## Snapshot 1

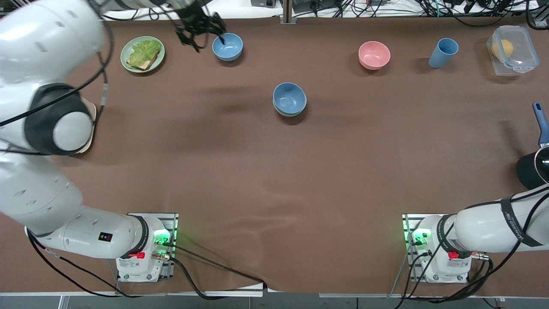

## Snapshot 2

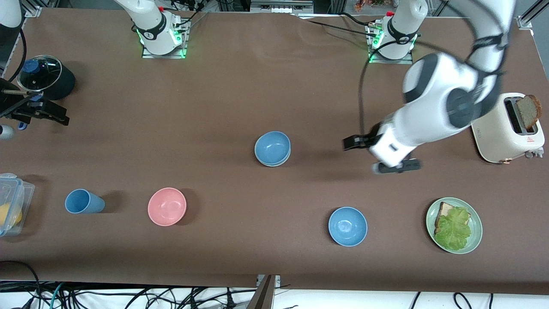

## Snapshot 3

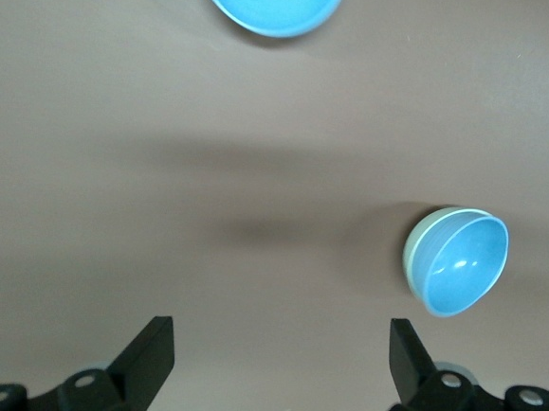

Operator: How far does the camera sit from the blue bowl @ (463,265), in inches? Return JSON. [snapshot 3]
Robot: {"answer_in": 18.9}
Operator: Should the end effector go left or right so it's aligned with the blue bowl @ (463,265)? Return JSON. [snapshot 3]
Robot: {"answer": "right"}
